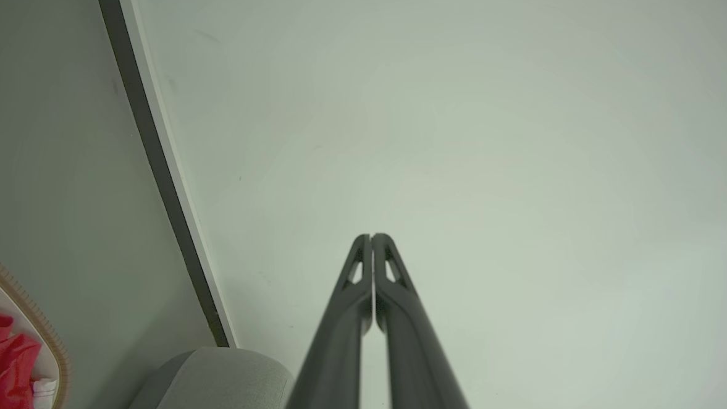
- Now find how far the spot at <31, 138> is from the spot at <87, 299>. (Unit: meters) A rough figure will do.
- My estimate is 0.26 m.
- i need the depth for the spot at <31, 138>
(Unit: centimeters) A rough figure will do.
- It's 37 cm away.
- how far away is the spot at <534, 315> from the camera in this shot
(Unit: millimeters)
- It's about 786 mm away.
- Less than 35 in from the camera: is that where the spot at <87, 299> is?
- Yes
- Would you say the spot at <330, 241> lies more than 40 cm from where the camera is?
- Yes
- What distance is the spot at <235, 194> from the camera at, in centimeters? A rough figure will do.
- Depth: 66 cm.
